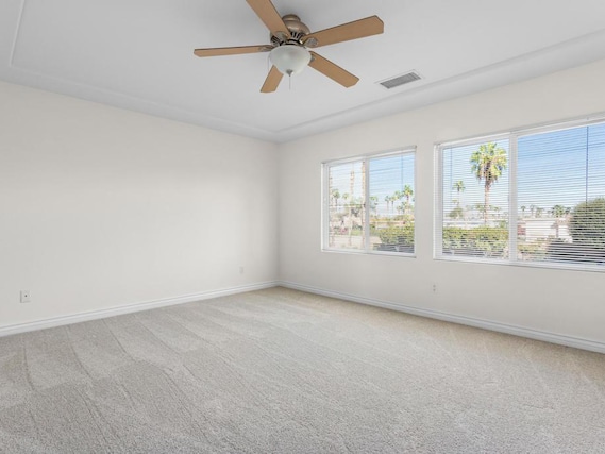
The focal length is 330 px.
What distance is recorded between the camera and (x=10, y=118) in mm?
3433

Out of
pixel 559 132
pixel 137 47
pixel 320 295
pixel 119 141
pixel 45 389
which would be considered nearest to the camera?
pixel 45 389

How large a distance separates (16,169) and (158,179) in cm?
151

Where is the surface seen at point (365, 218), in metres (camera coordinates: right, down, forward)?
(0.94, -0.13, 4.98)

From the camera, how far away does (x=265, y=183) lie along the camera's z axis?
590 centimetres

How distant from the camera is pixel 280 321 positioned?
3941mm

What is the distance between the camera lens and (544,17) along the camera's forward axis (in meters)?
2.44

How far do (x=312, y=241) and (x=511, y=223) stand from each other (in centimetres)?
286

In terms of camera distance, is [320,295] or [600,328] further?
[320,295]

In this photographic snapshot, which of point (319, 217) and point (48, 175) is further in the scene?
point (319, 217)

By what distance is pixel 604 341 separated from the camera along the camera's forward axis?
3030 millimetres

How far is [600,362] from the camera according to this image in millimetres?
2845

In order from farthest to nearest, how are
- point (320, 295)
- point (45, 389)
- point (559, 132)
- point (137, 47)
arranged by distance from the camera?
point (320, 295), point (559, 132), point (137, 47), point (45, 389)

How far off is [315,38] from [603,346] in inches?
142

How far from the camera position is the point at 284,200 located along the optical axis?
236 inches

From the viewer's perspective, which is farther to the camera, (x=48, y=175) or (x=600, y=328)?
(x=48, y=175)

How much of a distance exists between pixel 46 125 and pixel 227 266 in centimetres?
293

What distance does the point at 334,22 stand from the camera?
249 cm

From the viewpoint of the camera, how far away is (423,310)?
13.7ft

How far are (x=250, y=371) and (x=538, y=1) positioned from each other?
3.38 meters

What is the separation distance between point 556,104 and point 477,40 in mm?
1210

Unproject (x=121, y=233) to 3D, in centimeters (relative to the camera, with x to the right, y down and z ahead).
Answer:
(-232, 8, 422)

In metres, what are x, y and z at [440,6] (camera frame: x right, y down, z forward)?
(0.96, -1.53, 2.33)
